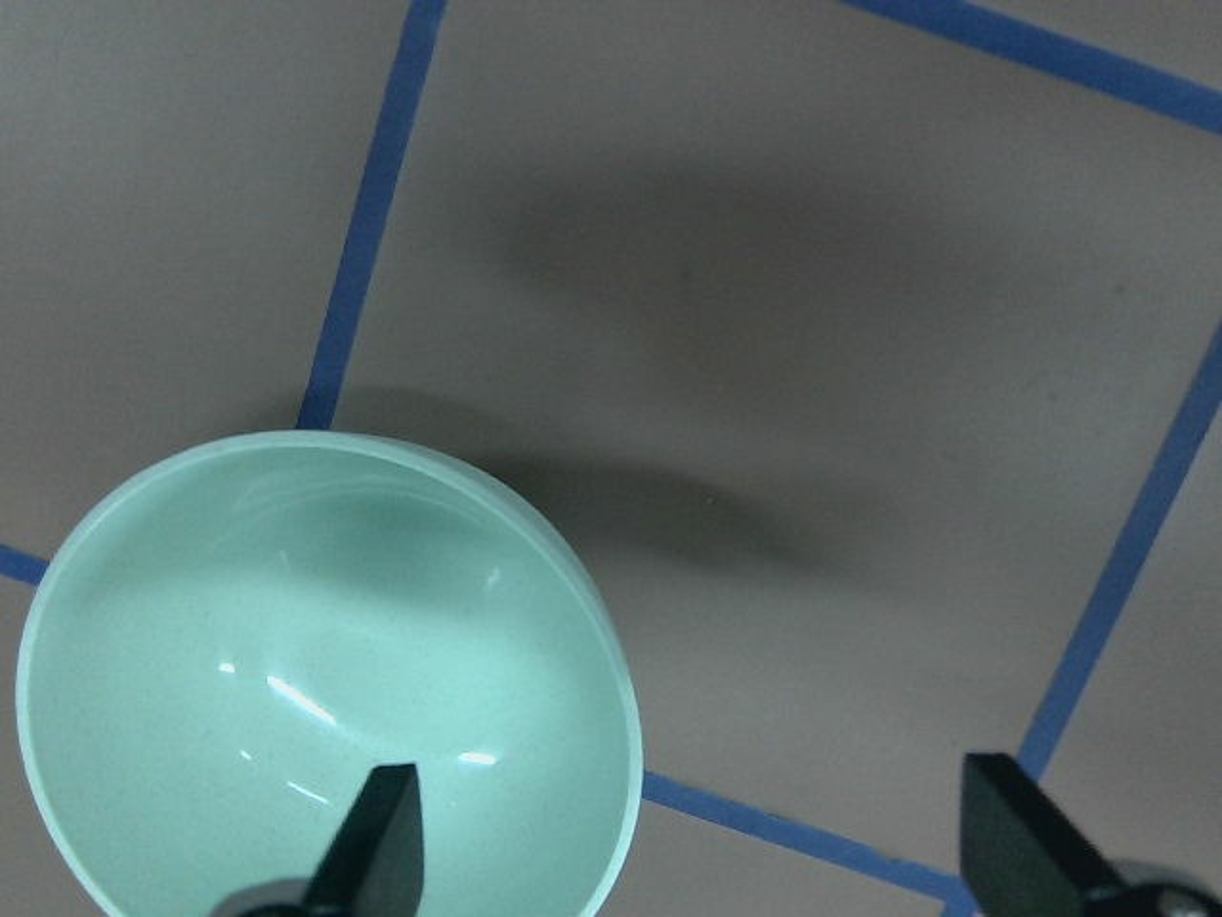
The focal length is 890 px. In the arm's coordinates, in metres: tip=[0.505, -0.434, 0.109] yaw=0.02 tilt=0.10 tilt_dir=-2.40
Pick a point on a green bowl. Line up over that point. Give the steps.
Green bowl: at (327, 669)
Spot straight below the gripper: (686, 594)
Gap right in the picture ≈ -0.105 m
Gap up in the picture ≈ -0.020 m
Picture right, in the arm's axes = (cos(yaw), sin(yaw)) = (cos(0.02), sin(0.02)) = (1.000, 0.020)
Picture up, in the arm's axes = (-sin(yaw), cos(yaw)) = (-0.020, 1.000)
Move = gap right × picture right + gap up × picture up = -0.105 × (1.000, 0.020) + (-0.020) × (-0.020, 1.000) = (-0.105, -0.022) m
New position = tip + move = (0.505, -0.434) + (-0.105, -0.022) = (0.400, -0.456) m
Length of the move = √((-0.105)² + (-0.022)²) = 0.107 m
Lined up before the move (within 0.02 m)? 0.107 ≥ 0.02, so no
